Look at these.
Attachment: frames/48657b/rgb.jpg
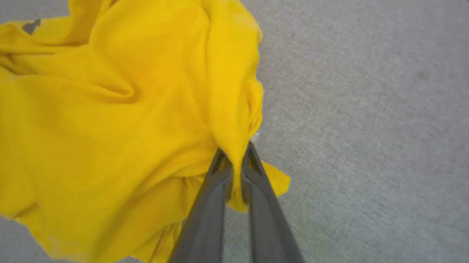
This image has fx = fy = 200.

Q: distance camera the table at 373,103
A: 13.7 cm
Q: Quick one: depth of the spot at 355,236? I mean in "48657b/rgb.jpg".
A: 11.8 cm
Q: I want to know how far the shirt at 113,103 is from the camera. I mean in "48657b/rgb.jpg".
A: 11.8 cm
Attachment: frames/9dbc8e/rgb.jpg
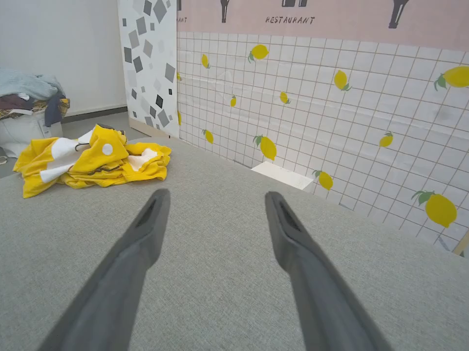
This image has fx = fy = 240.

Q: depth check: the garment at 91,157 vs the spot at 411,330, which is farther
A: the garment at 91,157
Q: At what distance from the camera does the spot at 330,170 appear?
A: 89.8 cm
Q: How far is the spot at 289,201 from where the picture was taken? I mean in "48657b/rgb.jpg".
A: 12.3 cm
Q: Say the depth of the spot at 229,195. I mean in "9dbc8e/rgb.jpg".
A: 40.1 cm
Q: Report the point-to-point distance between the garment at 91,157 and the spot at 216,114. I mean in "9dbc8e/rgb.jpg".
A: 82.0 cm
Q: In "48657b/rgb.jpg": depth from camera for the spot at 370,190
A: 12.3 cm
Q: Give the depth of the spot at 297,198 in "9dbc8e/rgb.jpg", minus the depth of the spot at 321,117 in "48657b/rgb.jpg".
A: 29.0 cm
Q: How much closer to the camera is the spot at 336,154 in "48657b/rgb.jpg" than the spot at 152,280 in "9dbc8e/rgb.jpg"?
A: 12.0 cm
